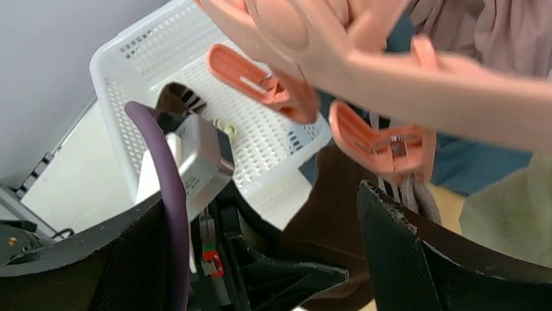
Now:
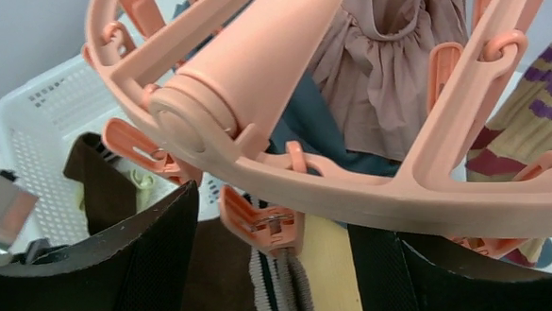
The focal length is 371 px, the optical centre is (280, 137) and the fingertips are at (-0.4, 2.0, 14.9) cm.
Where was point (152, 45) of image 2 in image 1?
out of view
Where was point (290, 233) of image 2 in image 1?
[416, 158]
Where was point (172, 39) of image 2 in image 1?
out of view
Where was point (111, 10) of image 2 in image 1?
out of view
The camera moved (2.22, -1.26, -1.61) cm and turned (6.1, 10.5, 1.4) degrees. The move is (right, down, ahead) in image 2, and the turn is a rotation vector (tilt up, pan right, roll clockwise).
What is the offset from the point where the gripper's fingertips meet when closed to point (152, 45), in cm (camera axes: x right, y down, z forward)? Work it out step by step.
In image 1: out of view, so can't triangulate
Depth by eye ≈ 15.3 cm
Right of the camera = (x - centre x) * depth / focal length = (152 - 280) * 15.3 / 371 = -5.3 cm
Down from the camera = (y - centre y) * depth / focal length = (45 - 137) * 15.3 / 371 = -3.8 cm
Offset = (right, down, depth) - fingertips = (-5.3, -3.8, 15.3) - (-0.4, 2.0, 14.9) = (-4.9, -5.8, 0.4) cm
Between the fingers? no
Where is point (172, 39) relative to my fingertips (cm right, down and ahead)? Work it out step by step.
In image 1: out of view, so can't triangulate
Depth by eye ≈ 15.9 cm
Right of the camera = (x - centre x) * depth / focal length = (172 - 280) * 15.9 / 371 = -4.6 cm
Down from the camera = (y - centre y) * depth / focal length = (39 - 137) * 15.9 / 371 = -4.2 cm
Offset = (right, down, depth) - fingertips = (-4.6, -4.2, 15.9) - (-0.4, 2.0, 14.9) = (-4.2, -6.2, 1.0) cm
Between the fingers? no
